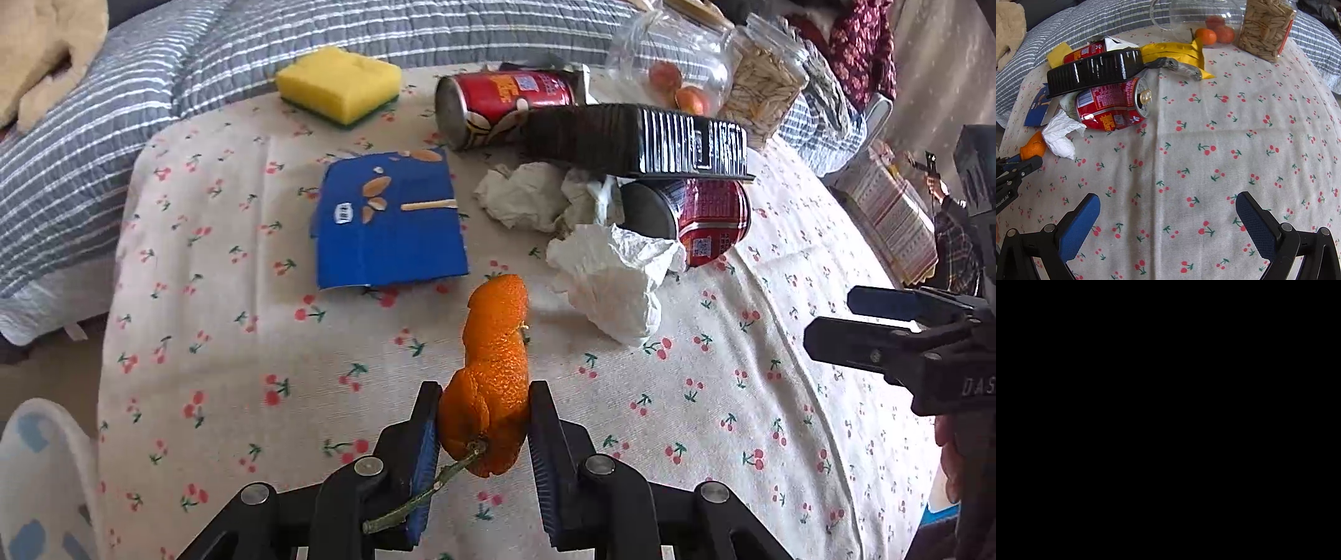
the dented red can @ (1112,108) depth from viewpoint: 17 centimeters
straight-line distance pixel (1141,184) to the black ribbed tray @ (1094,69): 13 centimeters
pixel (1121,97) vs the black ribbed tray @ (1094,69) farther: Pixel (1121,97)
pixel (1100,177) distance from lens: 17 centimeters
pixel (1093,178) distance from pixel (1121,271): 11 centimeters
